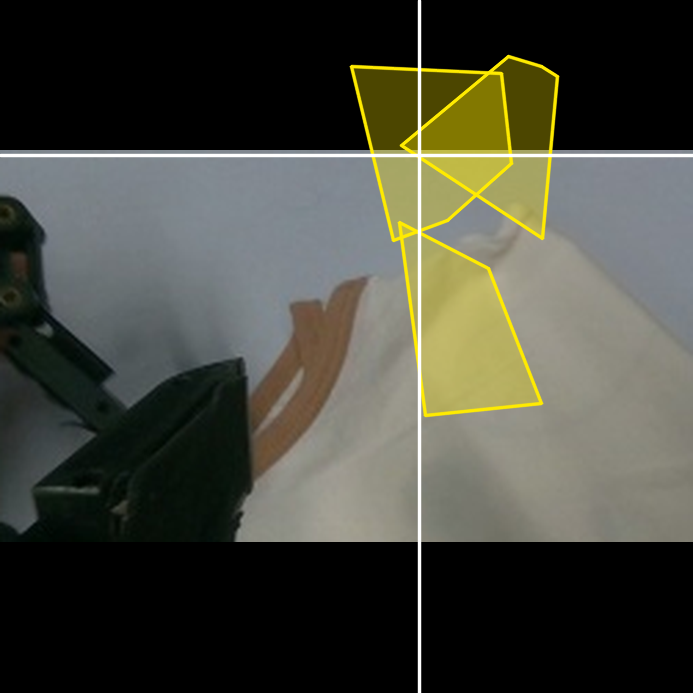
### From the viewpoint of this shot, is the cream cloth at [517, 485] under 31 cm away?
Yes.

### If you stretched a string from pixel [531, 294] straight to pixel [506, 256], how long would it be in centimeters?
~2.2 cm

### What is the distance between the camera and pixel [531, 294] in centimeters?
Somewhere near 22.1 cm.

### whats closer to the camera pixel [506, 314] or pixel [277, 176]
Pixel [506, 314] is in front.

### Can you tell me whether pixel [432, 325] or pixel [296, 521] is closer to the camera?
Pixel [296, 521], by the look of it.

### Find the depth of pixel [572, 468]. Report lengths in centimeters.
It's about 17.8 cm away.

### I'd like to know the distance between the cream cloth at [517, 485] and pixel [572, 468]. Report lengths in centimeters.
That's roughly 1.8 cm.

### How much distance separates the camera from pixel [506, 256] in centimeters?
Close to 23.5 cm.

